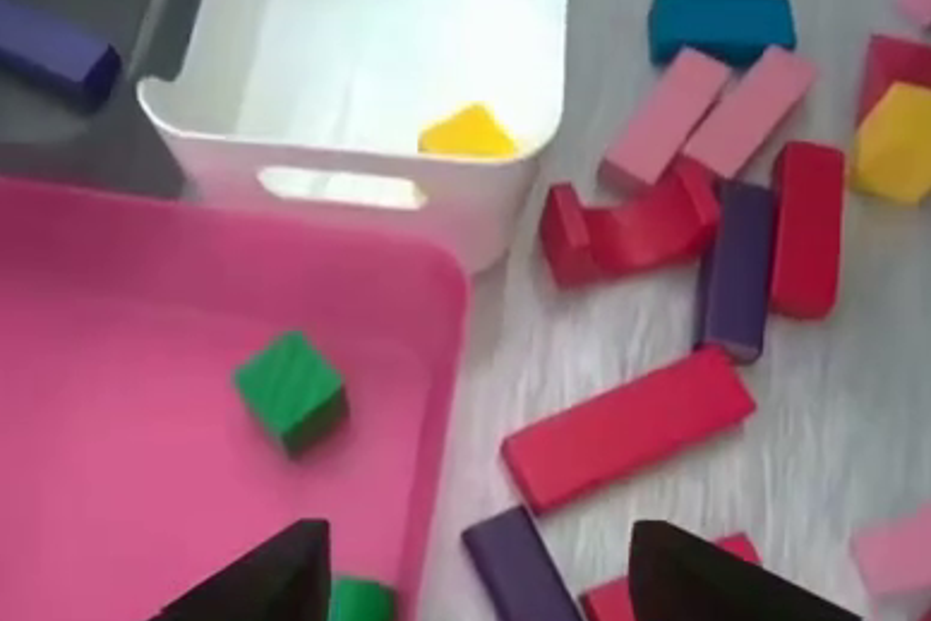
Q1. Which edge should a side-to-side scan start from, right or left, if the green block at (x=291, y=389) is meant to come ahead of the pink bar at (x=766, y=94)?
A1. left

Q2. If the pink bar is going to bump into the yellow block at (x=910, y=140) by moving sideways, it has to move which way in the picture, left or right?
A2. right

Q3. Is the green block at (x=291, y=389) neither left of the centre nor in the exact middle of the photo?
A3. no

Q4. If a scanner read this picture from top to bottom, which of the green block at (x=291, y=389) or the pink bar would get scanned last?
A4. the green block

